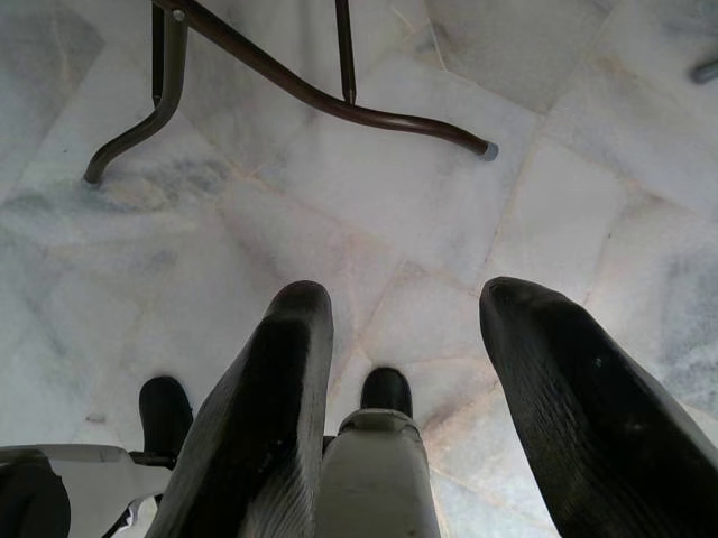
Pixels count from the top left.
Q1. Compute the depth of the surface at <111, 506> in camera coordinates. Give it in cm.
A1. Somewhere near 40.8 centimetres.

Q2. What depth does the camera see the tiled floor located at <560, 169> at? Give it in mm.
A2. Approximately 685 millimetres.

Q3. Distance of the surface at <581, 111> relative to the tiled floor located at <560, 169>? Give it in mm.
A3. 103 millimetres

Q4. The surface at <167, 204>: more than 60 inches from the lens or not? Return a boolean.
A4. False

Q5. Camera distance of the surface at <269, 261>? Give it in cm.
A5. Somewhere near 69.6 centimetres.

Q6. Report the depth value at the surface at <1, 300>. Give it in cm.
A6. Around 73.0 centimetres.

